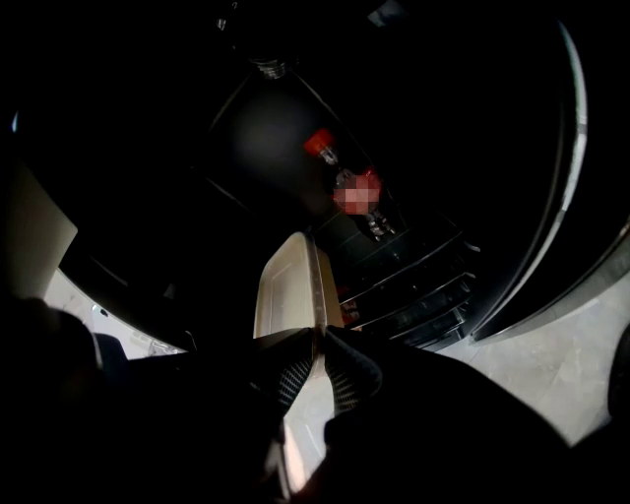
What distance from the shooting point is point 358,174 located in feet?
0.473

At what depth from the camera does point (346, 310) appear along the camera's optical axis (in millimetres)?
305

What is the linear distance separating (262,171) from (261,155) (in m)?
0.038

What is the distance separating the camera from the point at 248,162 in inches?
11.22

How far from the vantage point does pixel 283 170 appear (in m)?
0.302

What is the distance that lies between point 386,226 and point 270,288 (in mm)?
187

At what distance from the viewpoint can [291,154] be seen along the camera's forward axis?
0.277 meters

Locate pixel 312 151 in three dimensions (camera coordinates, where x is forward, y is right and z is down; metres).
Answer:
(0.135, -0.005, -0.105)

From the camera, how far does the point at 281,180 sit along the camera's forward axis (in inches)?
12.52

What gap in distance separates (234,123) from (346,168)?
27.8 centimetres

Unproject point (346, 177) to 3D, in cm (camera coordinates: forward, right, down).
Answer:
(14.7, 3.2, -8.1)

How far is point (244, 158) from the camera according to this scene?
27.7 cm

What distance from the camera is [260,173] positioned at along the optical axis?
0.305 metres

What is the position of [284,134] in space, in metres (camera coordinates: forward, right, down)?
(0.248, -0.065, -0.239)

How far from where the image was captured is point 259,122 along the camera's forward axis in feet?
0.749
